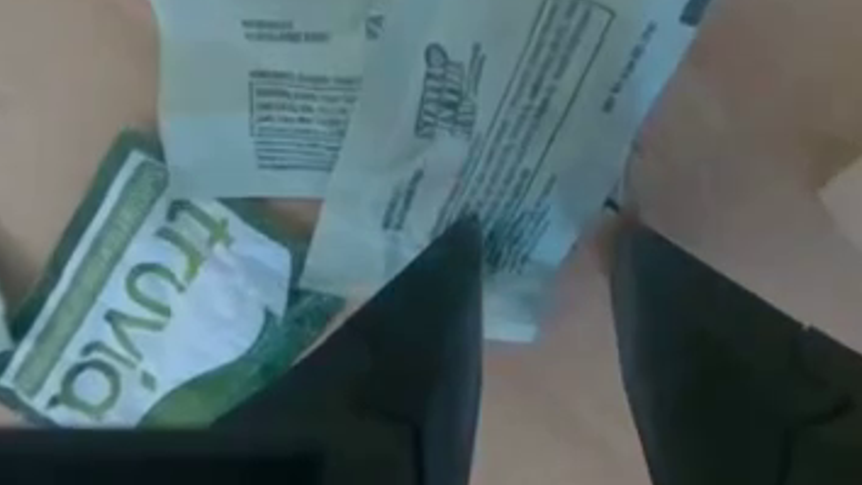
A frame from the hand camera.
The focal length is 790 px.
> Please estimate the fingertips' distance from the pale sachet @ [544, 15]. (in metres) Format: JSON
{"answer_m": 0.036}
